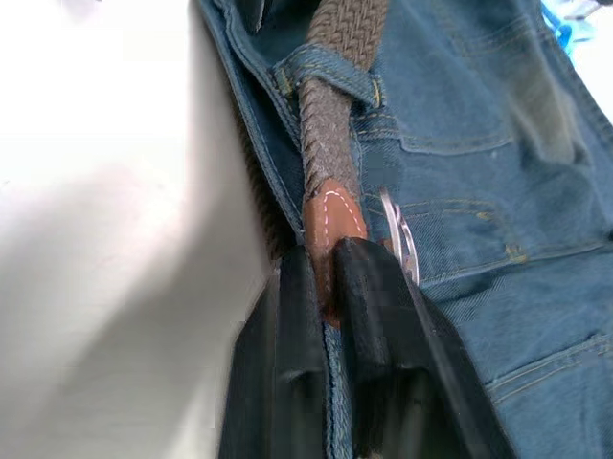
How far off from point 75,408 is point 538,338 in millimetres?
202

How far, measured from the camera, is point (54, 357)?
0.333ft

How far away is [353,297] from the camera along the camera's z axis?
6.9 cm

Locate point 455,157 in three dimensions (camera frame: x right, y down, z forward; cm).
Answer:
(8.4, -3.8, 20.8)

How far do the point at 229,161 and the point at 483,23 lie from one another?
0.809 ft

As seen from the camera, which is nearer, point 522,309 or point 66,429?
point 66,429

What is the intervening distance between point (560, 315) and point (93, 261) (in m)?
0.225

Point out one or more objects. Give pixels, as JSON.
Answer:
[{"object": "buckle", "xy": [400, 239]}]

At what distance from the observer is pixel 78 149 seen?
123mm

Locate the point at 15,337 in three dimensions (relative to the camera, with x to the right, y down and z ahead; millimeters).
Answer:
(-76, 30, 99)

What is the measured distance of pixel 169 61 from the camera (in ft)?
0.487

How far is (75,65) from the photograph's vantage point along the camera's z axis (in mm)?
132

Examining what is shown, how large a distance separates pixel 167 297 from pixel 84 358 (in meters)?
0.027

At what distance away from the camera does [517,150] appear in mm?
248

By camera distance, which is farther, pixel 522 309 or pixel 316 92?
pixel 522 309

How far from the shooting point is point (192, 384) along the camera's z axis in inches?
4.53

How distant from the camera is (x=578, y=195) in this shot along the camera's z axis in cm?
25.4
